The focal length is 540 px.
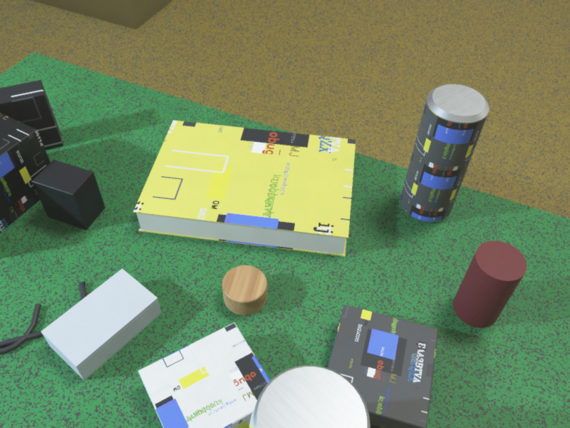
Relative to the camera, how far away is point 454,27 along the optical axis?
2308mm

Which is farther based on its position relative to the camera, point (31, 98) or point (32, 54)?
point (32, 54)

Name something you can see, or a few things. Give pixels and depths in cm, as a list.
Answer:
- cylinder (489, 283): 42.4 cm
- can (442, 150): 47.4 cm
- book (251, 187): 53.4 cm

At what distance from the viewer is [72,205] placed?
0.507 m

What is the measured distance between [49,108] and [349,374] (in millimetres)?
415

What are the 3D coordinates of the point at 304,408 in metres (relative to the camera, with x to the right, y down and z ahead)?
(0.011, 0.113, 0.314)

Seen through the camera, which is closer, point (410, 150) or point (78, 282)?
point (78, 282)

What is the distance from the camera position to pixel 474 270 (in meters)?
0.432

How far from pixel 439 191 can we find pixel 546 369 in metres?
0.176

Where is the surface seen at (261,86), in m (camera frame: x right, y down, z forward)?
(-0.088, -0.469, 1.993)

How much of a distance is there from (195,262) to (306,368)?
0.683ft

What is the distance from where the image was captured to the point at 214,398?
1.295 ft

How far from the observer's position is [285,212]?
514 millimetres

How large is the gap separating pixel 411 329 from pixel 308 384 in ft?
0.467

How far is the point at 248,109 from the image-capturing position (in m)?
1.901

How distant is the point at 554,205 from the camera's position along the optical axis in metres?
1.627

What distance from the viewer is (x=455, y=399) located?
1.397ft

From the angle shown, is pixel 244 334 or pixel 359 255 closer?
pixel 244 334
